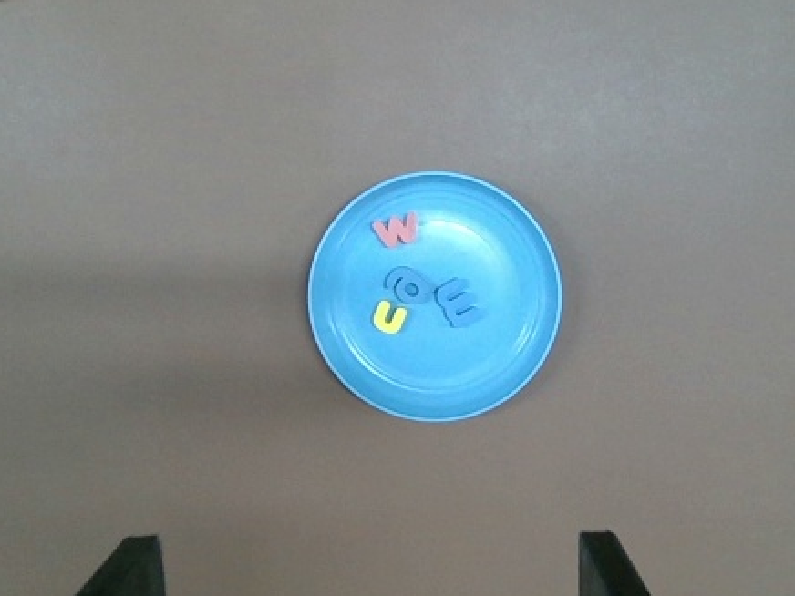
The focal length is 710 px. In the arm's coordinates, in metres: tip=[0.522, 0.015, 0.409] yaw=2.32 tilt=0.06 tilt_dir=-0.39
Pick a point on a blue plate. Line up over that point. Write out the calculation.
Blue plate: pixel (434, 294)
Where the gripper would land: (430, 288)
Error right in the image ≈ 0.004 m
Error up in the image ≈ -0.005 m
Image right, in the arm's axes = (cos(yaw), sin(yaw)) = (cos(2.32), sin(2.32)) = (-0.681, 0.732)
Image up, in the arm's axes = (-sin(yaw), cos(yaw)) = (-0.732, -0.681)
Move = error right * image right + error up * image up = 0.004 * (-0.681, 0.732) + (-0.005) * (-0.732, -0.681) = (0.001, 0.006) m
Goal = tip + move = (0.522, 0.015) + (0.001, 0.006) = (0.523, 0.021) m
Length of the move = sqrt(0.001^2 + 0.006^2) = 0.006 m
Lined up already (within 0.02 m)? 0.006 < 0.02, so yes
